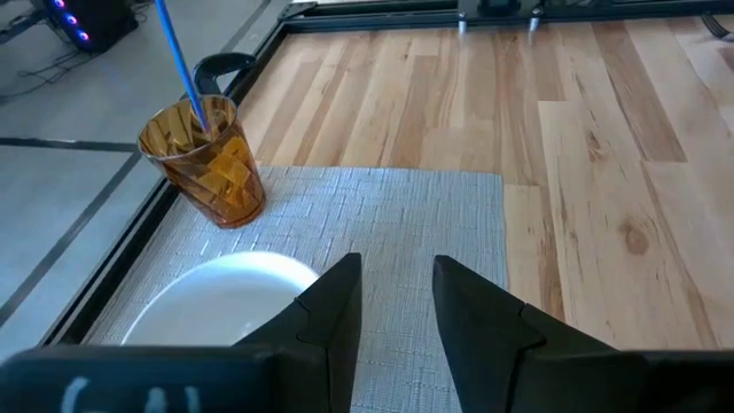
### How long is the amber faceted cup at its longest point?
13.1 centimetres.

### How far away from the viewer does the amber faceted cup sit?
32.0 centimetres.

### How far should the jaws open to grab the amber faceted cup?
7.9 centimetres.

